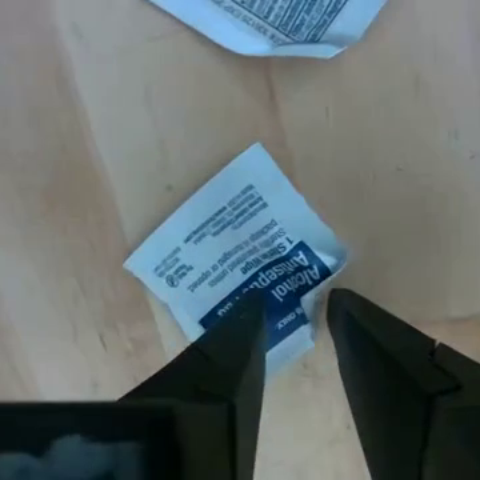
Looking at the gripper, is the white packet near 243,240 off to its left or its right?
Left
